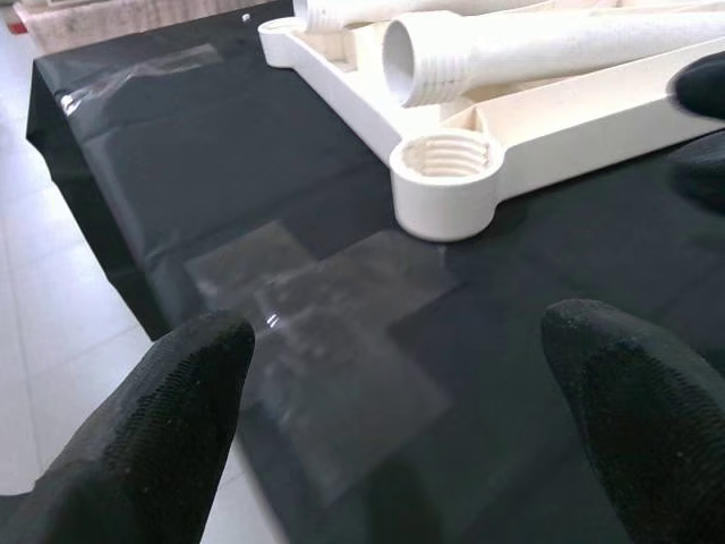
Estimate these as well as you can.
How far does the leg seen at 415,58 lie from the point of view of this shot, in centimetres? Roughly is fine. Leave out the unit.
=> 24
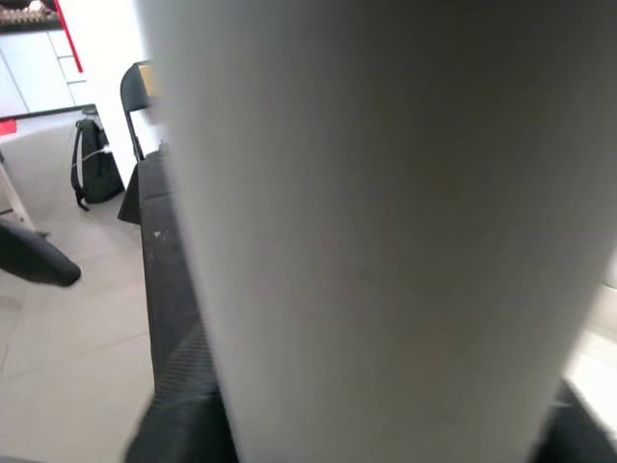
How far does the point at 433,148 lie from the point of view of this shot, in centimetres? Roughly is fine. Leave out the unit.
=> 4
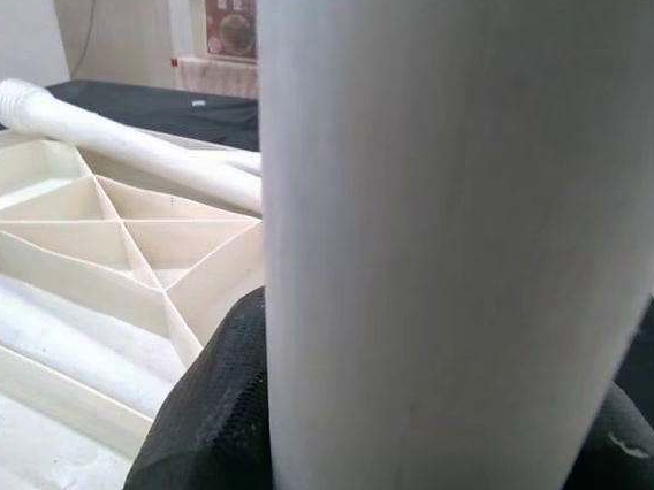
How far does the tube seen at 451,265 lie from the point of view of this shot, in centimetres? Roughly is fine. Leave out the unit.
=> 4
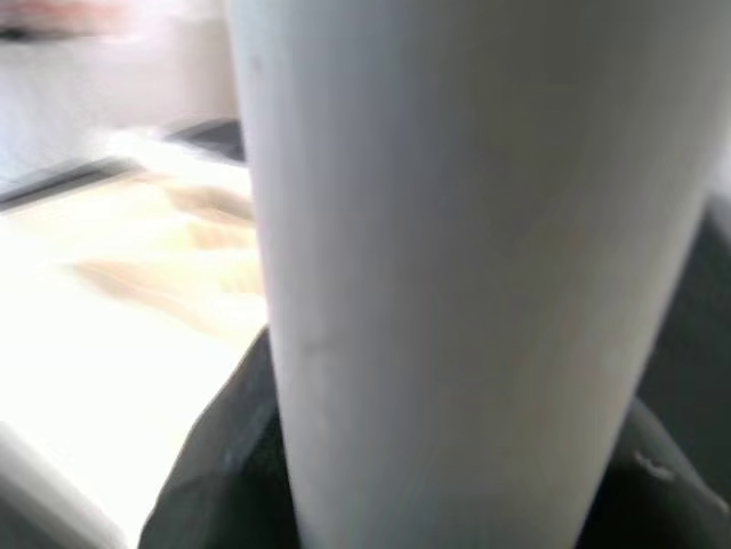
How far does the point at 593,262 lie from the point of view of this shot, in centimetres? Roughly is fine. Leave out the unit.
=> 4
